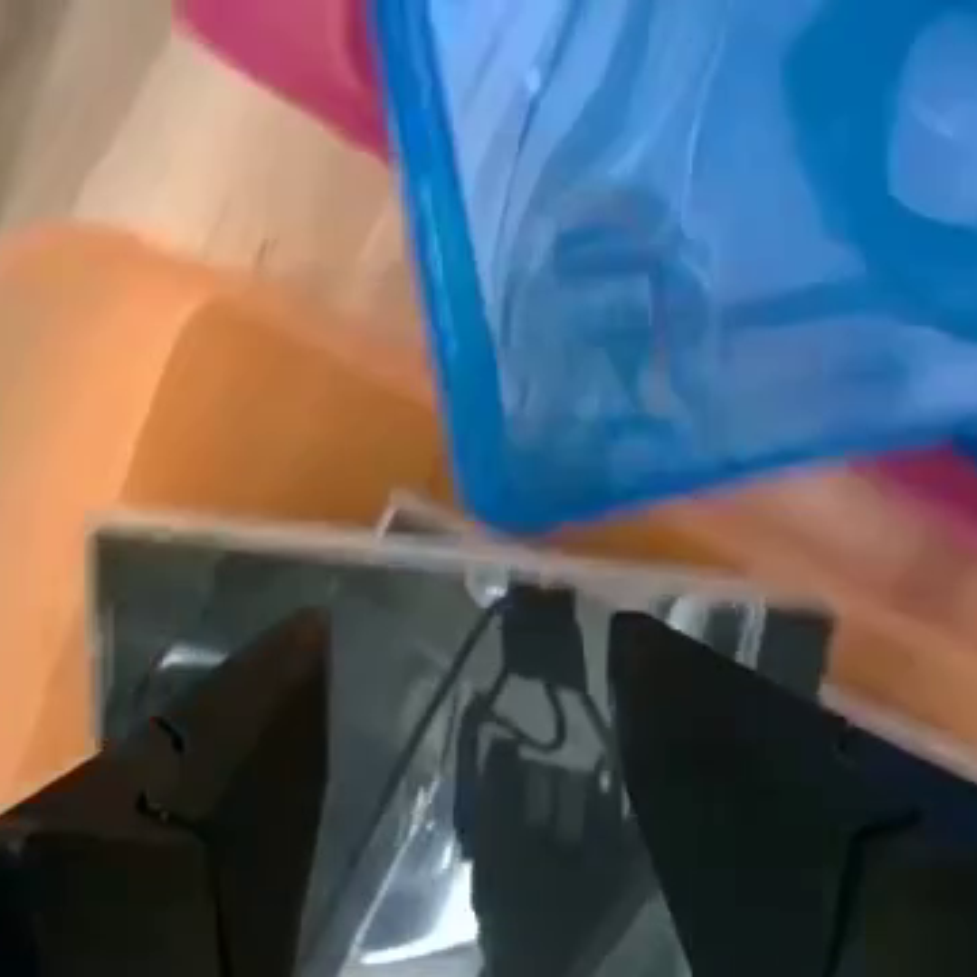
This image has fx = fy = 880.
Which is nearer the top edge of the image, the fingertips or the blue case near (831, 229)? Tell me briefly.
The blue case near (831, 229) is nearer the top of the image than the fingertips.

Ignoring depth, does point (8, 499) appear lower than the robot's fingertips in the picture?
No.

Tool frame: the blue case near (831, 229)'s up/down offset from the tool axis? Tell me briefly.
45 millimeters up relative to the gripper axis.

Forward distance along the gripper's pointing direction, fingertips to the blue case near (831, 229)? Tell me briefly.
104 millimeters or so.

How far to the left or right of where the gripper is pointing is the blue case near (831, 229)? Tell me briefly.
Approximately 85 millimeters right.

